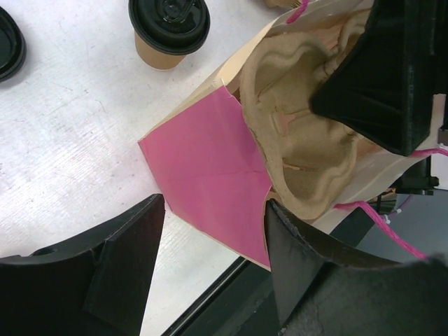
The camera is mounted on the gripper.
- Could you tell me how far to the left or right the takeout coffee at (x=169, y=29) is from the fingers, in millimeters?
- left: 54 millimetres
- How far in front of the end effector tip, along its axis, is the takeout coffee at (x=169, y=29), in millimeters?
- around 213 millimetres
